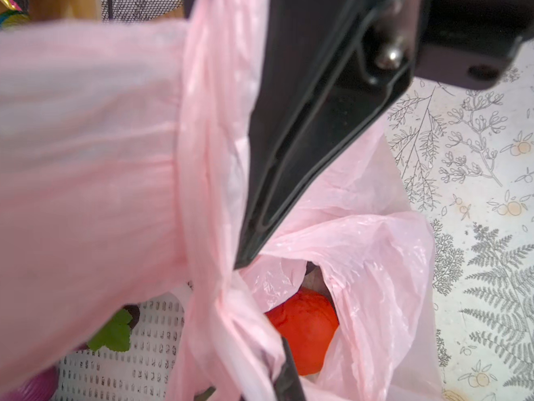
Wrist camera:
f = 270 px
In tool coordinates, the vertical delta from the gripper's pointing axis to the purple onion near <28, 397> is 10.1 inches down.
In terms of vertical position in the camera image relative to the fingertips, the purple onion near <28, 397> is further down.
